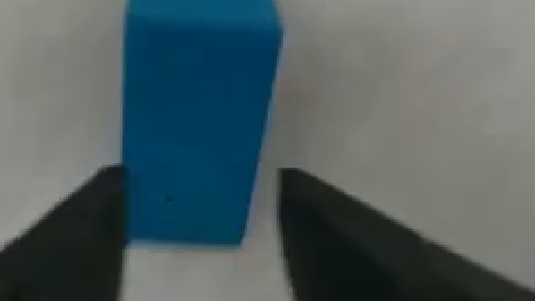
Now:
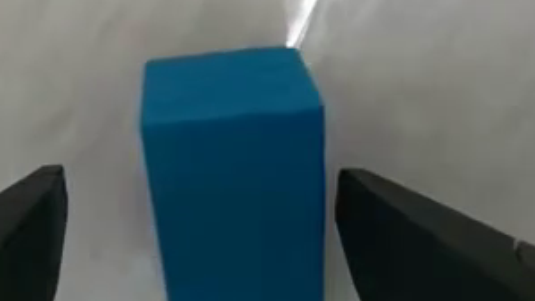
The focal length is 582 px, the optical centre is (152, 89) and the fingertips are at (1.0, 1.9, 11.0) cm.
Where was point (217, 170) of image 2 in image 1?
[184, 67]
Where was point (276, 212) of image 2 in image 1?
[226, 111]
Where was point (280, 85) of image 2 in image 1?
[249, 8]
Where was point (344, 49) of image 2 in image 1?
out of view
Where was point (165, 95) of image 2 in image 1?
out of view
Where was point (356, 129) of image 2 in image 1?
[306, 58]
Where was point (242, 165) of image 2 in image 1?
[206, 67]
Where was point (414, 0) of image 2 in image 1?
out of view
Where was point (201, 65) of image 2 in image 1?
out of view
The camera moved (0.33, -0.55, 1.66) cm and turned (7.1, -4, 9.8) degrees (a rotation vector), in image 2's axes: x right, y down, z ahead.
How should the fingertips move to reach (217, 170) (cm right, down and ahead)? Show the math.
Match in image 1: (184, 67)
Lens distortion: small
Corrected for the turn = (184, 67) rotated by (-7.1, 4, -9.8) degrees = (227, 130)
Shift in y = 130 − 170 = -40 px
Pixels from centre = 130 − 89 = 41 px
Depth = (focal length × move down − pixels from centre × move ahead) ÷ shift = (582 × (-0.55) − 41 × 1.66) ÷ (-40) = (-320.1 − 68.06) ÷ (-40) = -388.16 ÷ (-40) = 9.7 cm
Right of the camera = (x − centre x) × depth ÷ focal length = (217 − 152) × 9.7 ÷ 582 = 1.1 cm
Down from the camera = (y − centre y) × depth ÷ focal length = (170 − 89) × 9.7 ÷ 582 = 1.3 cm
From the fingertips = (right, down, depth) − fingertips = (1.1, 1.3, 9.7) − (1.0, 1.9, 11.0) = (0.1, -0.6, -1.3) cm
Between the fingers? yes
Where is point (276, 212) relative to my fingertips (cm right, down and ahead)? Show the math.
Match in image 1: (226, 111)
Lens distortion: small
Corrected for the turn = (226, 111) rotated by (-7.1, 4, -9.8) degrees = (278, 167)
Shift in y = 167 − 212 = -45 px
Pixels from centre = 167 − 89 = 78 px
Depth = (focal length × move down − pixels from centre × move ahead) ÷ shift = (582 × (-0.55) − 78 × 1.66) ÷ (-45) = (-320.1 − 129.48) ÷ (-45) = -449.58 ÷ (-45) = 10.0 cm
Right of the camera = (x − centre x) × depth ÷ focal length = (276 − 152) × 10.0 ÷ 582 = 2.1 cm
Down from the camera = (y − centre y) × depth ÷ focal length = (212 − 89) × 10.0 ÷ 582 = 2.1 cm
From the fingertips = (right, down, depth) − fingertips = (2.1, 2.1, 10.0) − (1.0, 1.9, 11.0) = (1.1, 0.2, -1.0) cm
Between the fingers? yes
